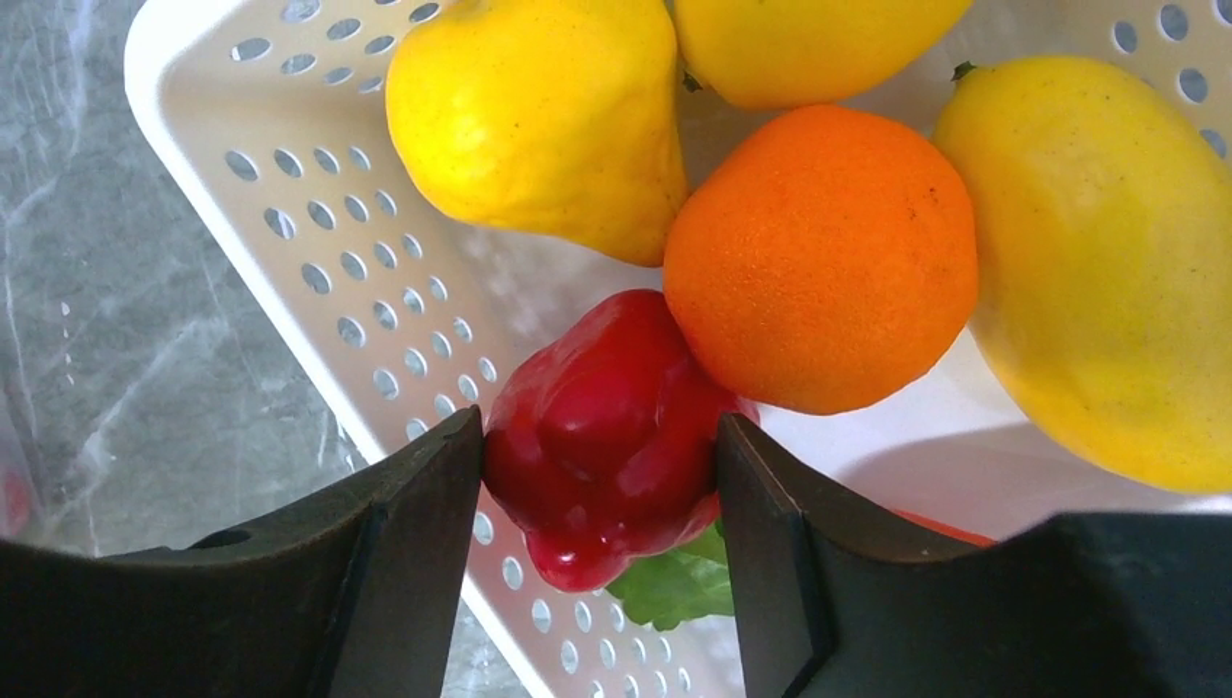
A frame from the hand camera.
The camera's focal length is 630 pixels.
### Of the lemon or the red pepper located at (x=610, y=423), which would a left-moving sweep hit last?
the red pepper

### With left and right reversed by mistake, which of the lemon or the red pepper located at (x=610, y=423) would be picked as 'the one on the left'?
the lemon

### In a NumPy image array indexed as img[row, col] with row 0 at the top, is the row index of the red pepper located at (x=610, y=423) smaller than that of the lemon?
no

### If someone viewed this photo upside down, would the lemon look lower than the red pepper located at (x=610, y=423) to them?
yes

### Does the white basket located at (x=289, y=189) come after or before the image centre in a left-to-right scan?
before

